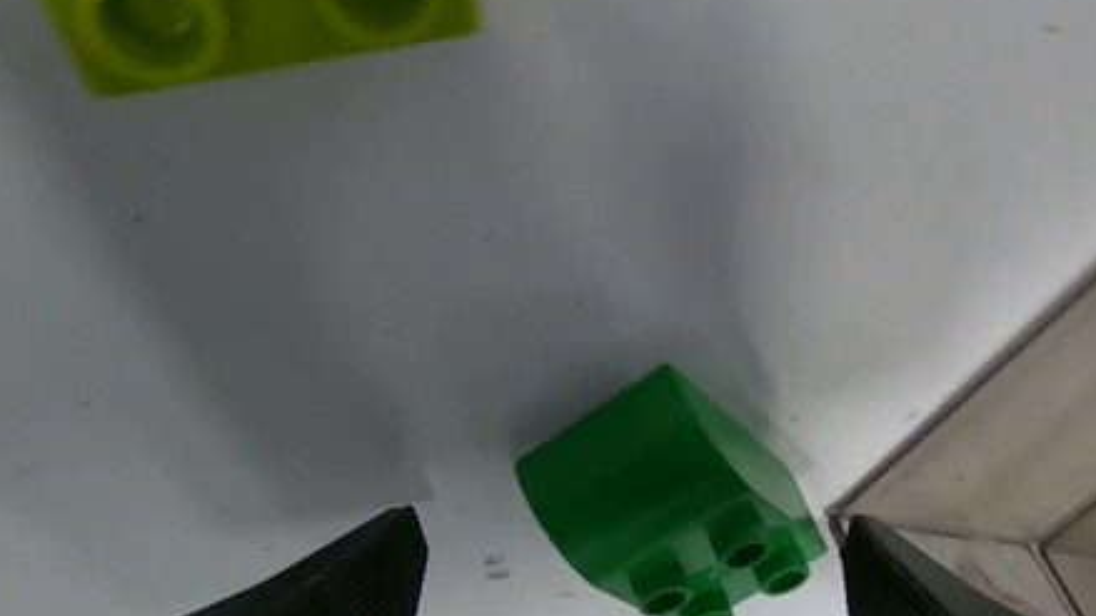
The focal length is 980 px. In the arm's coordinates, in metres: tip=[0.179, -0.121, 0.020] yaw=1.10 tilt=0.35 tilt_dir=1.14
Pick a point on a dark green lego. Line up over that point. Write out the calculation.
Dark green lego: pixel (670, 527)
Going straight down, the gripper lands at: (625, 519)
Offset right in the image ≈ 0.006 m
Offset up in the image ≈ -0.001 m
Image right, in the arm's axes = (cos(yaw), sin(yaw)) = (cos(1.10), sin(1.10)) = (0.454, 0.891)
Image up, in the arm's axes = (-sin(yaw), cos(yaw)) = (-0.891, 0.454)
Move = offset right × image right + offset up × image up = 0.006 × (0.454, 0.891) + (-0.001) × (-0.891, 0.454) = (0.004, 0.005) m
New position = tip + move = (0.179, -0.121) + (0.004, 0.005) = (0.183, -0.116) m
Distance to move = √(0.004² + 0.005²) = 0.006 m
Lined up before the move (within 0.02 m)? 0.006 < 0.02, so yes
